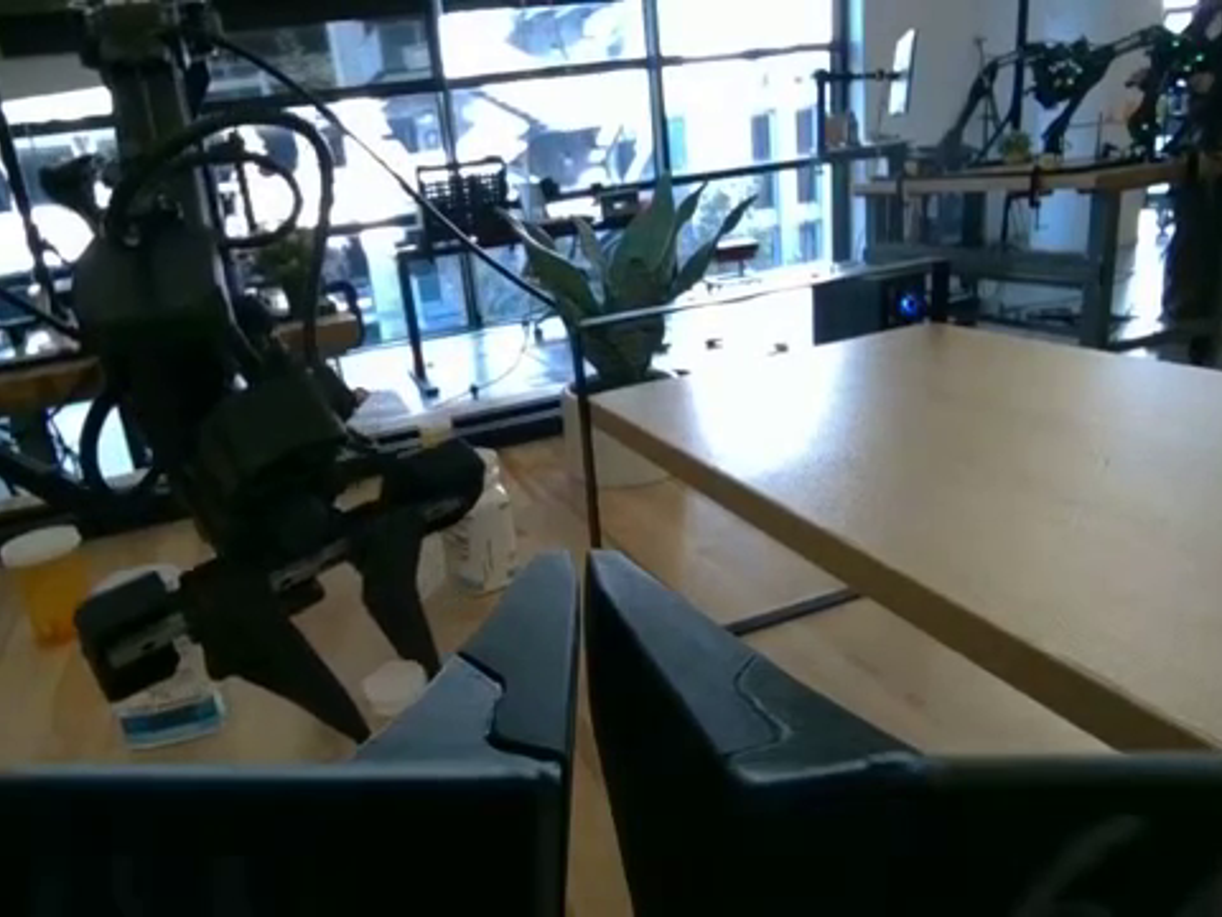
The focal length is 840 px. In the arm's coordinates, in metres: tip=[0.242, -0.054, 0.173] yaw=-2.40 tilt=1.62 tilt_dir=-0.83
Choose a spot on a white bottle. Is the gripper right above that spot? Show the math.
White bottle: pixel (482, 538)
Spot straight below the gripper: (629, 899)
Error right in the image: about -0.053 m
Error up in the image: about 0.371 m
Image right, in the arm's axes = (cos(yaw), sin(yaw)) = (cos(-2.40), sin(-2.40)) = (-0.737, -0.675)
Image up, in the arm's axes = (-sin(yaw), cos(yaw)) = (0.675, -0.737)
Move = error right * image right + error up * image up = -0.053 * (-0.737, -0.675) + 0.371 * (0.675, -0.737) = (0.289, -0.238) m
New position = tip + move = (0.242, -0.054) + (0.289, -0.238) = (0.531, -0.292) m
Distance to move = sqrt(0.289^2 + (-0.238)^2) = 0.374 m
Lined up (within 0.02 m)? 0.374 >= 0.02, so no
